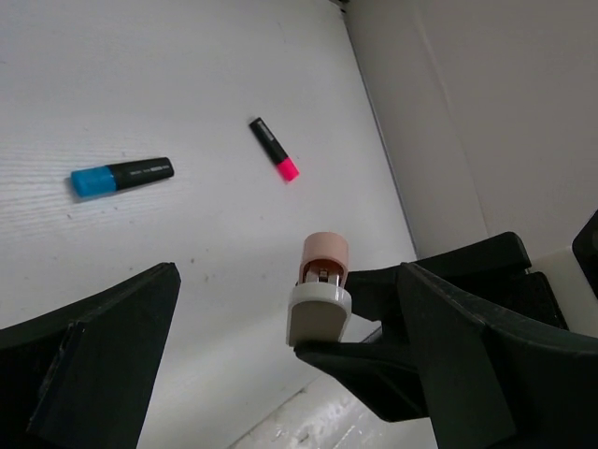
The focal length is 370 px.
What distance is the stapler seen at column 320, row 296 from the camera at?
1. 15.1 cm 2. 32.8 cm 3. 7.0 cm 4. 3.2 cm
1

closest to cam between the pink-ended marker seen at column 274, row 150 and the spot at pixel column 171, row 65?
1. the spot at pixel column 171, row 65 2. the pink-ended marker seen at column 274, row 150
1

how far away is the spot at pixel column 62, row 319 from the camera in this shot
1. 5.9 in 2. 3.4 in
2

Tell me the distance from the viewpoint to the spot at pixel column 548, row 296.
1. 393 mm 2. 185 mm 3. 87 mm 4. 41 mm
2

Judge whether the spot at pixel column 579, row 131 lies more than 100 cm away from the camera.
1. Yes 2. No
2

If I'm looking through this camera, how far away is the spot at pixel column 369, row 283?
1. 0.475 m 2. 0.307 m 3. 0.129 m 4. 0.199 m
4

